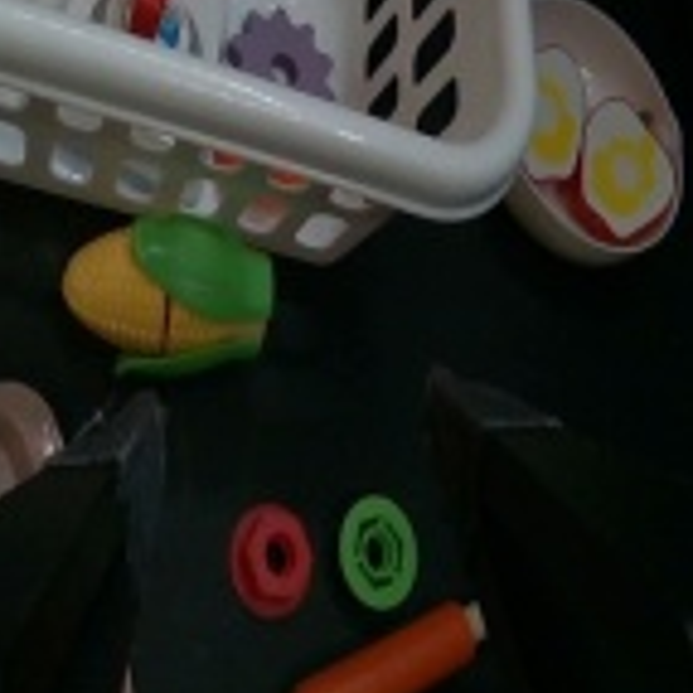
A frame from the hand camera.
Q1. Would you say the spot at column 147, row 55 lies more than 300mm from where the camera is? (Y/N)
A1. N

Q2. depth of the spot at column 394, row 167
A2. 241mm

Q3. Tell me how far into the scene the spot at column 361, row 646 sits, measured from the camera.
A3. 310mm

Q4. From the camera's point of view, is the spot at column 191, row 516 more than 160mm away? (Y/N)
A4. Y

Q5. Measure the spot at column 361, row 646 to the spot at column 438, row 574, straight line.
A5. 44mm

